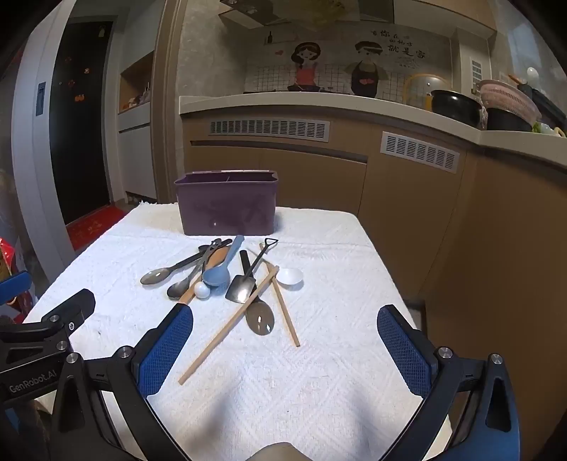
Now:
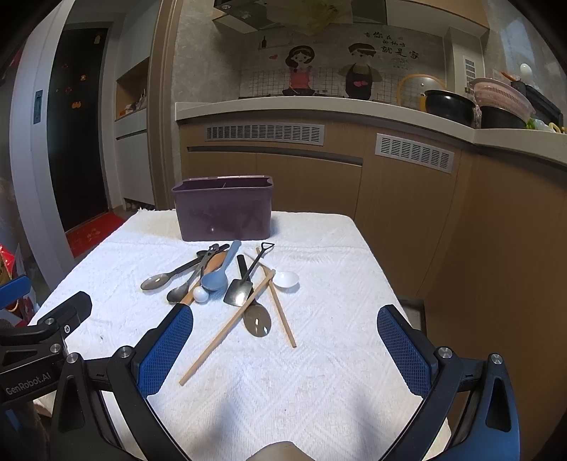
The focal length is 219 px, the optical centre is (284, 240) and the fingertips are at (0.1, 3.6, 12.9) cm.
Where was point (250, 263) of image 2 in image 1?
[253, 259]
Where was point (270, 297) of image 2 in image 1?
[274, 294]
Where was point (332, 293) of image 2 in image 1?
[336, 291]
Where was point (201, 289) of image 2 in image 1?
[202, 285]
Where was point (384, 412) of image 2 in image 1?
[388, 414]
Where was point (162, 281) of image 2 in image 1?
[162, 275]
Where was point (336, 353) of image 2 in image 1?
[341, 353]
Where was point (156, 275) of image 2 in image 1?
[157, 269]
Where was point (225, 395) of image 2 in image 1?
[226, 395]
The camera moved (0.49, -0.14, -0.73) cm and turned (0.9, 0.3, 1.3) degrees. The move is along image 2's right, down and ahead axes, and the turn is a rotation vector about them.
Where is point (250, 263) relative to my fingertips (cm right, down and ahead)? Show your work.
In image 1: (253, 259)
Lens distortion: small
With the camera's turn undone = (253, 259) rotated by (-0.9, -0.3, -1.3) degrees = (252, 263)
Parallax in x = 252 - 250 = 2 px, too small to triangulate
Estimated depth: about 35.5 cm
Right of the camera = (x - centre x) * depth / focal length = (250 - 284) * 35.5 / 219 = -5.5 cm
Down from the camera = (y - centre y) * depth / focal length = (263 - 240) * 35.5 / 219 = 3.7 cm
From the fingertips = (right, down, depth) - fingertips = (-5.5, 3.7, 35.5) - (0.1, 3.6, 12.9) = (-5.6, 0.1, 22.6) cm
Between the fingers? no
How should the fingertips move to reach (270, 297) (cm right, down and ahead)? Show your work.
In image 1: (274, 294)
Lens distortion: small
With the camera's turn undone = (274, 294) rotated by (-0.9, -0.3, -1.3) degrees = (274, 298)
Parallax in x = 274 - 270 = 4 px, too small to triangulate
Estimated depth: about 29.0 cm
Right of the camera: about -1.9 cm
Down from the camera: about 7.7 cm
From the fingertips = (right, down, depth) - fingertips = (-1.9, 7.7, 29.0) - (0.1, 3.6, 12.9) = (-2.0, 4.1, 16.1) cm
Between the fingers? no
